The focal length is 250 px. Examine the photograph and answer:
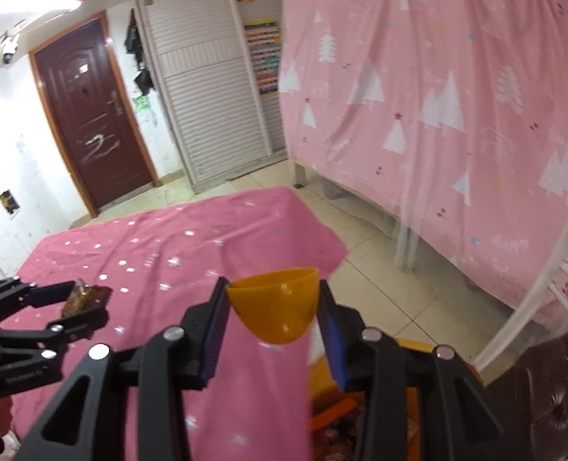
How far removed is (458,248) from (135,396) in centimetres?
96.8

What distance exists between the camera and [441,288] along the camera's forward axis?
94.8 cm

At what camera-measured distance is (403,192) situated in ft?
3.147

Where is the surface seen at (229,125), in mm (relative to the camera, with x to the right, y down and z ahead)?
(-441, -868, 1947)

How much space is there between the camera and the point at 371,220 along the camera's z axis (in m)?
1.312

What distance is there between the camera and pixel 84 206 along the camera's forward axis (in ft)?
7.008

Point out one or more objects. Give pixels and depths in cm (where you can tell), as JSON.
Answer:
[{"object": "dark brown padded seat", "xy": [557, 400]}, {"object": "orange plastic cup", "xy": [276, 303], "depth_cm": 10.1}, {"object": "orange bin", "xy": [412, 400]}, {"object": "brown door", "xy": [90, 107], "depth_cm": 172.8}]

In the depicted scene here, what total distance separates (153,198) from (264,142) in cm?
120.3

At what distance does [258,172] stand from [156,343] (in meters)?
2.198

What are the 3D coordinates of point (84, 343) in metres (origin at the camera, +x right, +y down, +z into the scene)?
(-0.198, 0.116, 0.178)

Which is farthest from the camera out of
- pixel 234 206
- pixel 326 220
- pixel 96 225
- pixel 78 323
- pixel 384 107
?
pixel 326 220

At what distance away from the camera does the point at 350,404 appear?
0.333 m

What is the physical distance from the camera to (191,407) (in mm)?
135

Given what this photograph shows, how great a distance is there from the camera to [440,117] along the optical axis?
2.371 feet

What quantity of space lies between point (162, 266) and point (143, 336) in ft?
0.298

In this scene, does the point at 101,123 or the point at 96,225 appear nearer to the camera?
the point at 96,225

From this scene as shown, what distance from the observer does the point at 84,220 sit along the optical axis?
2.152 m

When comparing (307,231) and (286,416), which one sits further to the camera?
(307,231)
